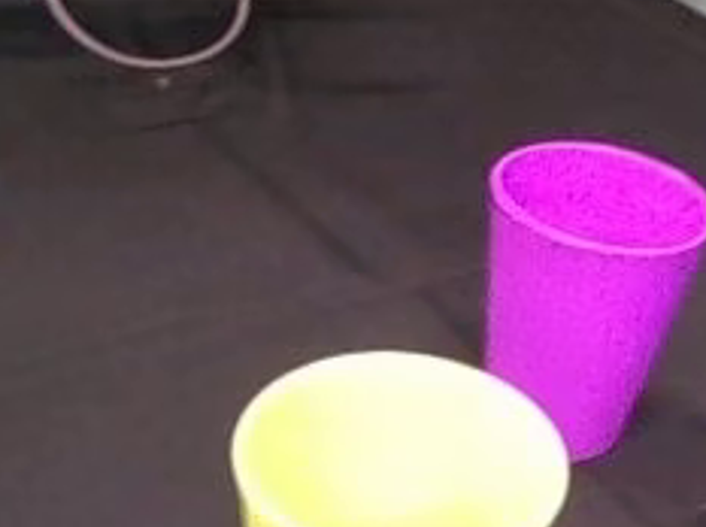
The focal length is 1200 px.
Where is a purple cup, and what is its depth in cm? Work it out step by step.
Pixel: (568, 313)
Edge pixels: (491, 253), (668, 332)
Apparent size = sqrt((668 - 491)^2 + (332 - 253)^2) = 194 px
Physical size ≈ 5.5 cm
Distance = focal length * physical size / apparent size = 1200 * 5.5 / 194 = 34.0 cm
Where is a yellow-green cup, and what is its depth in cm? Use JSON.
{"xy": [398, 473], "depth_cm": 26.0}
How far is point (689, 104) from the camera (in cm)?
61.4
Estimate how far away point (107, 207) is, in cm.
44.0
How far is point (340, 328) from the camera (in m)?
0.403
